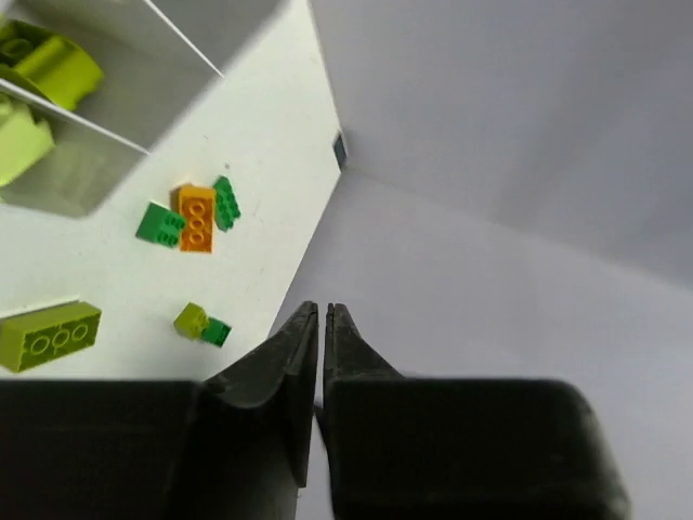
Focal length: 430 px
Sweeping across the picture rightward, which of the lime-yellow studded plastic brick at (39, 336) or the small orange lego at (196, 200) gets touched last? -> the small orange lego
If the lime-yellow lego at (41, 62) and the small orange lego at (196, 200) were towed in a line straight toward the camera, would the small orange lego at (196, 200) be in front? -> no
If a person described the small orange lego at (196, 200) as being to the left of the lime-yellow studded plastic brick at (39, 336) here, did they make an error? -> yes
If the gripper's shell got scuffed by the lime-yellow lego at (41, 62), which side, left or right in the camera's view, would the scuff most likely be on? -> left
